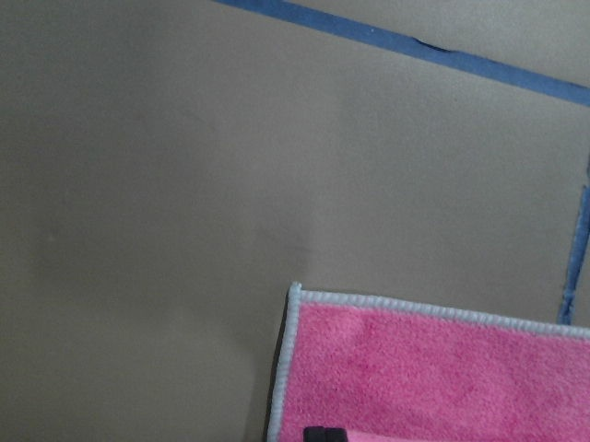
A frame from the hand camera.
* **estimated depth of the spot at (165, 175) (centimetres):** 21.0
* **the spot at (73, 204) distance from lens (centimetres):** 20.6
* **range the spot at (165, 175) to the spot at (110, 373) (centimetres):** 9.8
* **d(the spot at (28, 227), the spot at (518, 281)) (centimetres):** 24.6
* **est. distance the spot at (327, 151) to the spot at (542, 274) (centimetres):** 13.0
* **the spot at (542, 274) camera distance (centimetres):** 22.4
